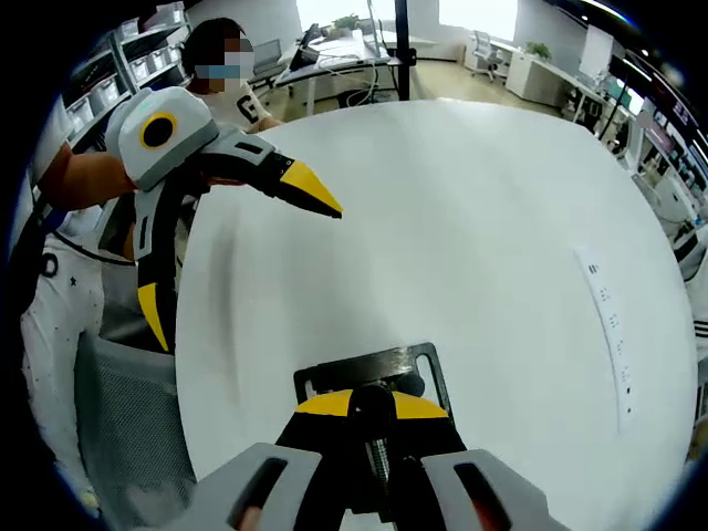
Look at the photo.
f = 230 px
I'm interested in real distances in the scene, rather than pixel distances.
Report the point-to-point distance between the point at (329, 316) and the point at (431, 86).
296.0 cm.
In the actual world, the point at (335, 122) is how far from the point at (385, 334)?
42.3 cm.
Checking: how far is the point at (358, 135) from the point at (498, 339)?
38.7 cm.
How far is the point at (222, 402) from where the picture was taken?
20.0 cm.
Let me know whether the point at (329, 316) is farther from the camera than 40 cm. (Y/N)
N.
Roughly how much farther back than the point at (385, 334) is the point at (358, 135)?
14.7 cm.
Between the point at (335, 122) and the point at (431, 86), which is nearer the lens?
The point at (335, 122).
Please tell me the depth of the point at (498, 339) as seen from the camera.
20.6 cm.
